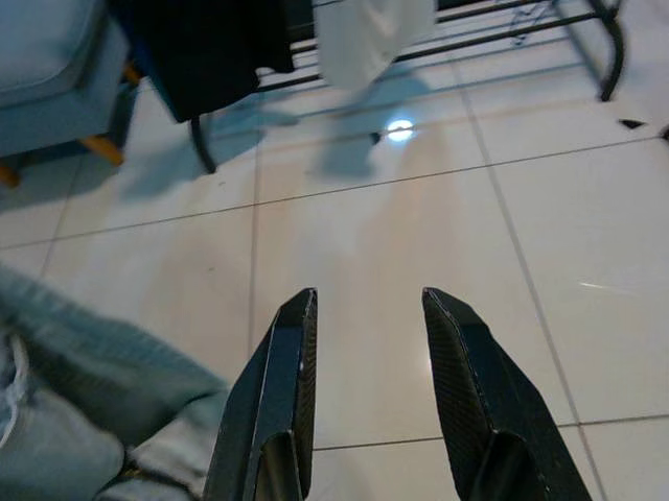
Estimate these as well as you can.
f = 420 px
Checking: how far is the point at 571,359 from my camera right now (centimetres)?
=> About 74 cm
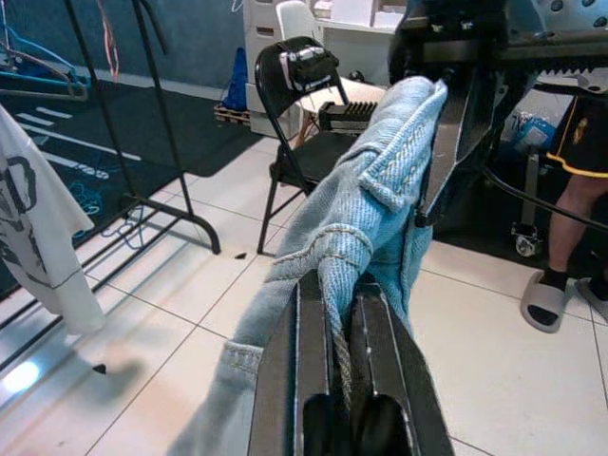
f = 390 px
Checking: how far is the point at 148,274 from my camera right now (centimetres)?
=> About 132 cm
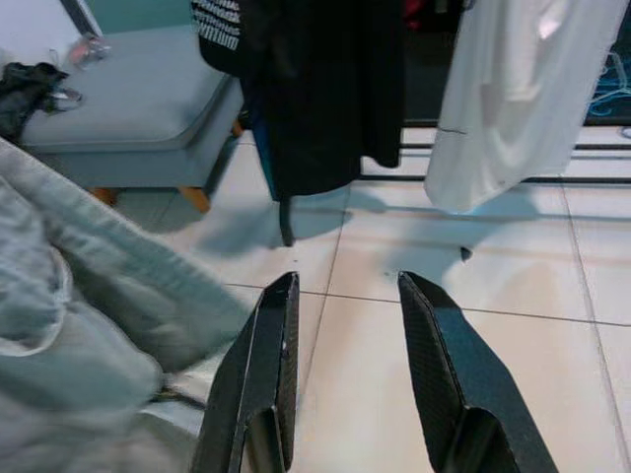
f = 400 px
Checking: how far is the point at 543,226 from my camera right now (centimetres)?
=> About 95 cm
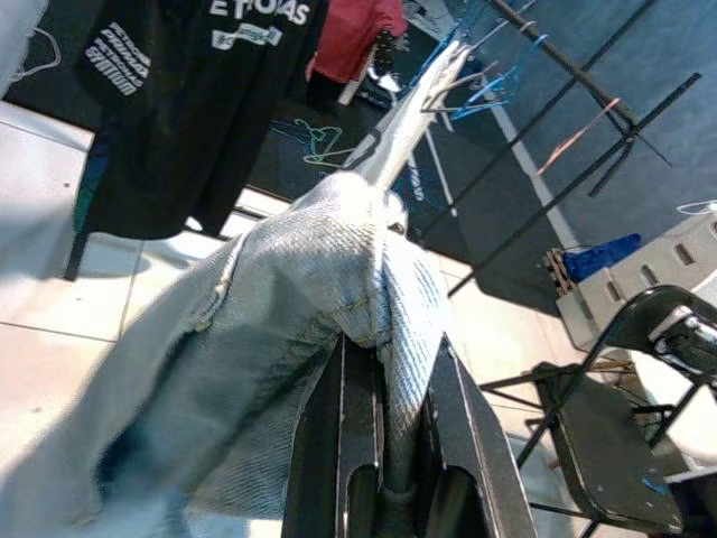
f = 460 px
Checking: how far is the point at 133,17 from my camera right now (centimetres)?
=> About 59 cm
